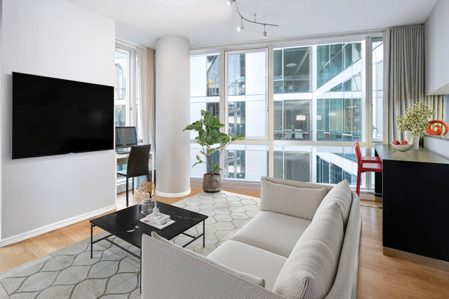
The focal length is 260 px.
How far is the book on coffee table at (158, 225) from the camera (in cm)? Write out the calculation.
Edge pixels: (139, 219), (174, 222)
Real size ≈ 30.6 cm
Size in pixels = sqrt((174 - 139)^2 + (222 - 219)^2) = 35 px
Distance = focal length * real size / size in pixels = 260 * 30.6 / 35 = 227.3 cm
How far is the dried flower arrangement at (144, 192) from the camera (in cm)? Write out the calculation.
Edge pixels: (133, 193), (156, 193)
Real size ≈ 21.7 cm
Size in pixels = 156 - 133 = 23 px
Distance = focal length * real size / size in pixels = 260 * 21.7 / 23 = 245.3 cm
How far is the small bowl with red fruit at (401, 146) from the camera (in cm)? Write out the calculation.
Edge pixels: (392, 145), (413, 146)
Real size ≈ 25.8 cm
Size in pixels = sqrt((413 - 392)^2 + (146 - 145)^2) = 21 px
Distance = focal length * real size / size in pixels = 260 * 25.8 / 21 = 319.4 cm
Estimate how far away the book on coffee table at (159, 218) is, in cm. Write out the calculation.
Edge pixels: (146, 218), (170, 218)
Real size ≈ 21.6 cm
Size in pixels = 170 - 146 = 24 px
Distance = focal length * real size / size in pixels = 260 * 21.6 / 24 = 234.0 cm
